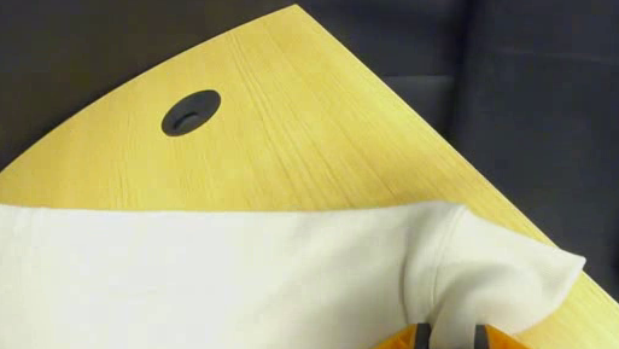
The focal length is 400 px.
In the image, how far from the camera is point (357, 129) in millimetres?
245

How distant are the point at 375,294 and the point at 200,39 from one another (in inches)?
14.13

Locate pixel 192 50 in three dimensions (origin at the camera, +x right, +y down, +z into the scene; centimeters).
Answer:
(-13.8, -14.8, 39.5)

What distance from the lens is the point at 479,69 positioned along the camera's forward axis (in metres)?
0.413

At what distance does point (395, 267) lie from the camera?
16.6 centimetres

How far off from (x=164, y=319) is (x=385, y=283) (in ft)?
0.405

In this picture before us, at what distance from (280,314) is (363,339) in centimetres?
4.2

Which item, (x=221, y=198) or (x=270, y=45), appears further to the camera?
(x=270, y=45)

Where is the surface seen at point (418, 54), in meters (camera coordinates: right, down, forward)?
(0.130, -0.173, 0.453)

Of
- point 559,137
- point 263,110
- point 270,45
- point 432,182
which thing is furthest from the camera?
point 559,137

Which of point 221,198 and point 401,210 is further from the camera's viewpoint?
point 221,198

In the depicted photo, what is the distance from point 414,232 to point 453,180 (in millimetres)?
48

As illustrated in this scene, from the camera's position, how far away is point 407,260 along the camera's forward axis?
0.537ft

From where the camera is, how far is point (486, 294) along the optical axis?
135 mm

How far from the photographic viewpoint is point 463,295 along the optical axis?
0.454 feet

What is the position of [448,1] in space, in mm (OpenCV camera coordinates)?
(151, -236, 397)

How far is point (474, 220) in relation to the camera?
16.2cm

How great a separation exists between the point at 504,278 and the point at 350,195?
99 mm

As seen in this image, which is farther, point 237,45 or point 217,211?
point 237,45

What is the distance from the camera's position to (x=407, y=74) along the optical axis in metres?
0.474

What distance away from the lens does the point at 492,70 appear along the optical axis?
0.404 meters

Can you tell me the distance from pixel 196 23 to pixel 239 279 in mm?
315

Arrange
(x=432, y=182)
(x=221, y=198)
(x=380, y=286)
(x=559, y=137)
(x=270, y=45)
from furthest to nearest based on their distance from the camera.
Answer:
1. (x=559, y=137)
2. (x=270, y=45)
3. (x=221, y=198)
4. (x=432, y=182)
5. (x=380, y=286)
